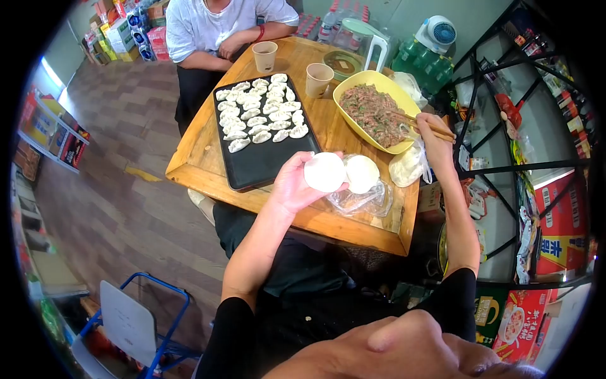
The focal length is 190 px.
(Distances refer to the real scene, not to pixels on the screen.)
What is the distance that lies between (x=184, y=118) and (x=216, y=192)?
0.472m

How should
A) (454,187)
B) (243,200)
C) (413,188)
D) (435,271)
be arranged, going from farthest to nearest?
(435,271), (413,188), (243,200), (454,187)

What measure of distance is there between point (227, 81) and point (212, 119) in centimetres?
15.0

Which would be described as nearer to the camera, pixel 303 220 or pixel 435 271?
pixel 303 220

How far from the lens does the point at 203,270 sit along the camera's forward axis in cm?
87.7

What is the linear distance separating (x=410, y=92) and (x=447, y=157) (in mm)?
353

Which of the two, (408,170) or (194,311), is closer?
(408,170)

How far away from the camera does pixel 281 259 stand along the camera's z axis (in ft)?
1.439

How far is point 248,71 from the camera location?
0.507m

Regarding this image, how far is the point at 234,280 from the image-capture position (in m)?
0.347

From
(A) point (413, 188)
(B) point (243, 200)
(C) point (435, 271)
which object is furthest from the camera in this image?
(C) point (435, 271)

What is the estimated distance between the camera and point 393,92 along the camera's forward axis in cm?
47.9

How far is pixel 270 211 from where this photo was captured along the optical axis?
336mm

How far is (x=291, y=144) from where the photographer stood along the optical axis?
0.464 metres

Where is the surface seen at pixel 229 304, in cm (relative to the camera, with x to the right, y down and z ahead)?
(-15.2, 21.6, 31.1)

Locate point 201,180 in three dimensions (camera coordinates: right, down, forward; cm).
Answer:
(-24.8, -2.9, 40.7)

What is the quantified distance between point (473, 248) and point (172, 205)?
52.47 inches

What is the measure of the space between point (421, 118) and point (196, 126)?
53.6 cm

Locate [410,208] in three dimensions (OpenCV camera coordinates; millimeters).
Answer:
(284, 42, 482)

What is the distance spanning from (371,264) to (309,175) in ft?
2.763

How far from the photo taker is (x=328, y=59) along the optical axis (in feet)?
1.784

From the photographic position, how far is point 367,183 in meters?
0.435

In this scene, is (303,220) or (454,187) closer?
(454,187)
